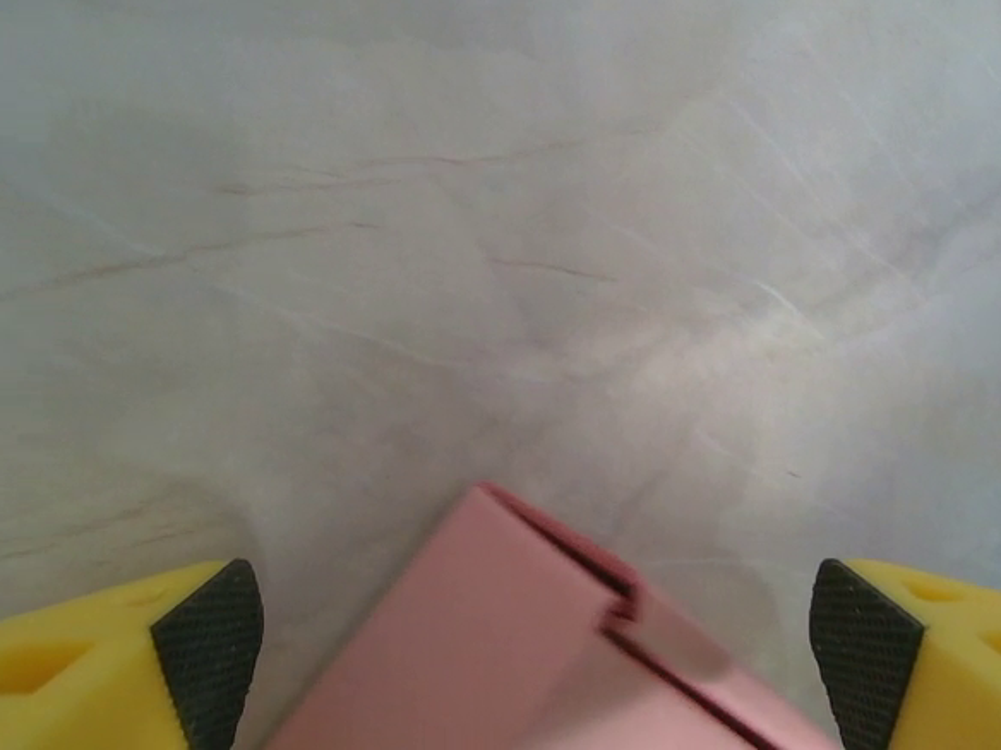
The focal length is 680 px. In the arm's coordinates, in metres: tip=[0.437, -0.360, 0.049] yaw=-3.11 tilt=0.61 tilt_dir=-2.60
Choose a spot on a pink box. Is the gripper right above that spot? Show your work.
Pink box: at (448, 672)
Where the gripper would land: (487, 555)
Gap right in the picture ≈ -0.010 m
Gap up in the picture ≈ -0.012 m
Picture right, in the arm's axes = (cos(yaw), sin(yaw)) = (cos(-3.11), sin(-3.11)) = (-1.000, -0.032)
Picture up, in the arm's axes = (-sin(yaw), cos(yaw)) = (0.032, -1.000)
Move = gap right * picture right + gap up * picture up = -0.010 * (-1.000, -0.032) + (-0.012) * (0.032, -1.000) = (0.010, 0.012) m
Goal = tip + move = (0.437, -0.360) + (0.010, 0.012) = (0.447, -0.348) m
Length of the move = sqrt(0.010^2 + 0.012^2) = 0.016 m
Lined up (within 0.02 m)? 0.016 < 0.02, so yes
